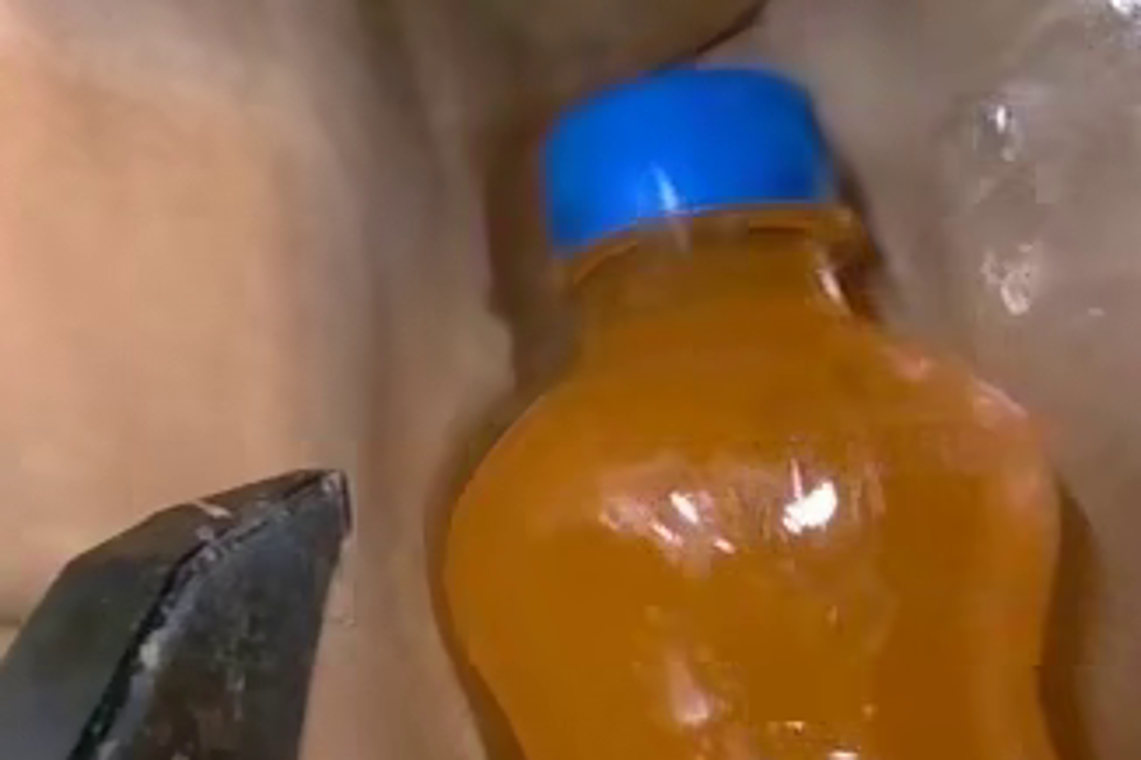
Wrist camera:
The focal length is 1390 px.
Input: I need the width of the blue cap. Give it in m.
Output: That'd be about 0.015 m.
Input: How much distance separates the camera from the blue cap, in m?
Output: Around 0.129 m.
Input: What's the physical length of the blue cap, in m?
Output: About 0.027 m, I think.
